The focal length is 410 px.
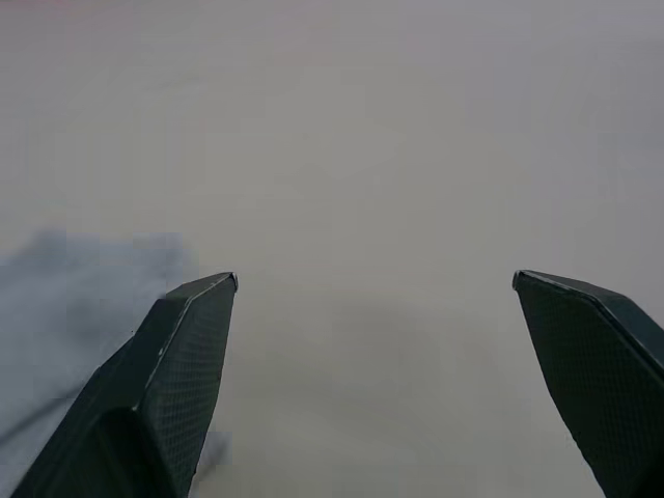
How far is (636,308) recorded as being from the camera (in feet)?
0.23

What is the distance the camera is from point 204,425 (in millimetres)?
76

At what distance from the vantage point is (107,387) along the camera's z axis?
58 mm

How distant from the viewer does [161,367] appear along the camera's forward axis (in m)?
0.06

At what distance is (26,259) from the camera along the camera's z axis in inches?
7.57

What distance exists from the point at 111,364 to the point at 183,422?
0.01 metres

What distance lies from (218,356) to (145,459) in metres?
0.03

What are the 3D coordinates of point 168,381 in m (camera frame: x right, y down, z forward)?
(-0.025, 0.020, 0.062)

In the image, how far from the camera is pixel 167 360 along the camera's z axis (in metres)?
0.06

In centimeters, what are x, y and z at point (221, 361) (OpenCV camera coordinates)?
(-2.4, 2.4, 8.8)

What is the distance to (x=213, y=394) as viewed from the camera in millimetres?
81

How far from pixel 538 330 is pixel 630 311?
2.4 cm

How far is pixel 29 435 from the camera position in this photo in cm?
12.9

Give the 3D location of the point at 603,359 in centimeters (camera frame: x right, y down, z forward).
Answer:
(4.6, 1.9, 6.8)

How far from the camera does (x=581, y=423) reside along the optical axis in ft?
0.24
